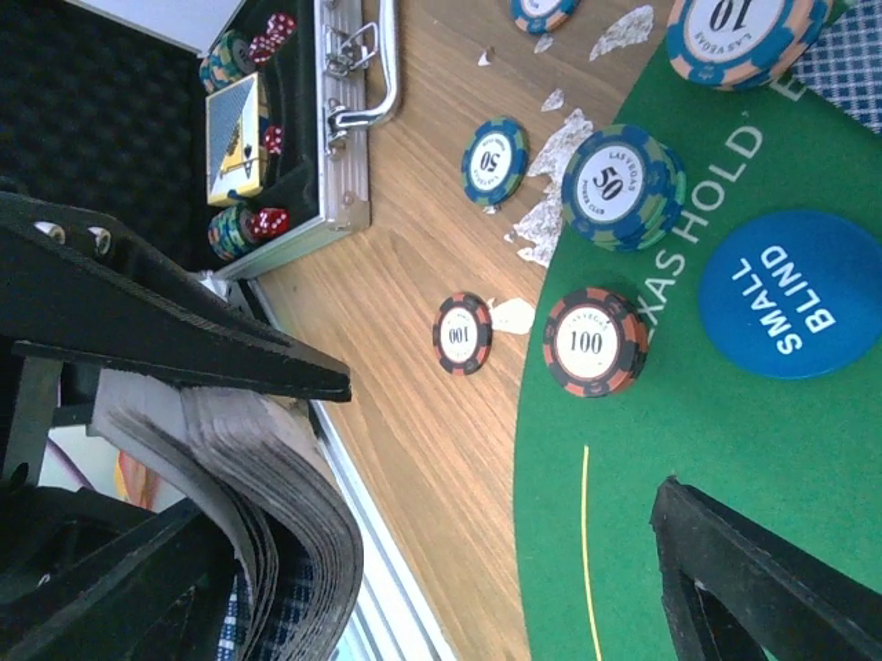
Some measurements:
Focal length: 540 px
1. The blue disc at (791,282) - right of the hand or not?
Yes
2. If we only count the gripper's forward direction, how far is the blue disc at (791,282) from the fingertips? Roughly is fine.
3 in
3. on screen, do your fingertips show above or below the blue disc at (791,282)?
Below
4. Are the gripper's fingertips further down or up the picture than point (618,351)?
Down
